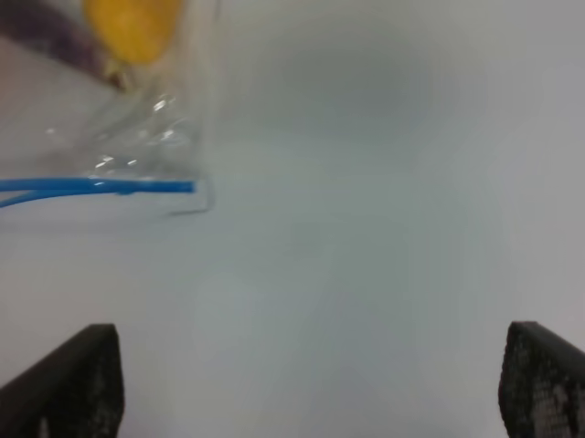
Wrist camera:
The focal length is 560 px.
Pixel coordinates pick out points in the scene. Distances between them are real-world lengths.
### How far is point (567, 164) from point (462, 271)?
0.111 m or so.

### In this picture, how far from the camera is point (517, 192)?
It's about 0.403 m away.

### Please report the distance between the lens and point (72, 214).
It's about 0.439 m away.

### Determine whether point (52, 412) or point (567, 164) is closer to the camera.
Point (52, 412) sits closer.

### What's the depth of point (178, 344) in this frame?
Around 0.399 m.

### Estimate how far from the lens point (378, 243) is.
0.404 m, roughly.

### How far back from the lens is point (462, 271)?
0.391 m.

